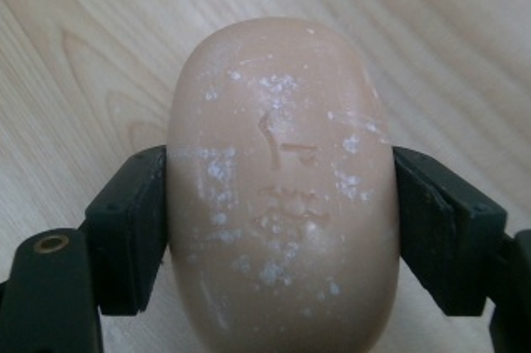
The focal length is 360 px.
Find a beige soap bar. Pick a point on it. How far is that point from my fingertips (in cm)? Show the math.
Where the fingertips would meet: at (277, 174), depth: about 11.2 cm
Beige soap bar: at (282, 190), depth: about 6.9 cm
Ahead = object depth - fingertip depth = 6.9 - 11.2 = -4.3 cm
Right of the fingertips: about -0.3 cm
Down from the fingertips: about 0.1 cm
Total distance = sqrt(ahead^2 + right^2 + down^2) = sqrt((-4.3)^2 + (-0.3)^2 + 0.1^2) = 4.3 cm
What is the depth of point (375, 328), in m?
0.073
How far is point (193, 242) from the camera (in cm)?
7.2
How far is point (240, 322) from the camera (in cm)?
6.8
